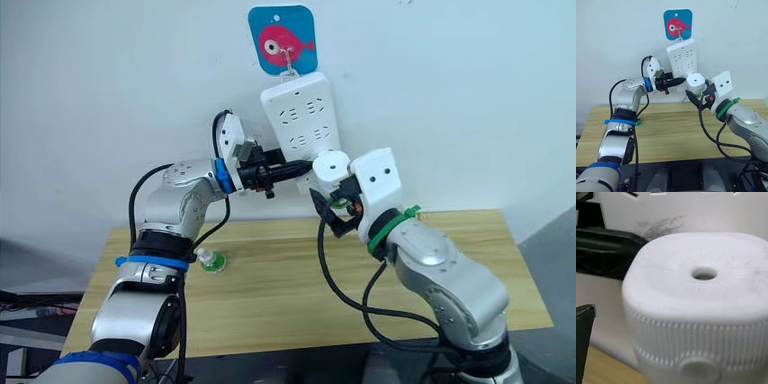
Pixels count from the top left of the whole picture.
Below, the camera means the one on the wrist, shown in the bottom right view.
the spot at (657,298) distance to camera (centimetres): 8.0
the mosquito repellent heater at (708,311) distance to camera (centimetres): 7.5
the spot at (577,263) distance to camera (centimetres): 13.6
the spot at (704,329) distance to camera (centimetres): 7.6
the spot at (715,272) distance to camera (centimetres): 9.1
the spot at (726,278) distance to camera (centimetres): 8.6
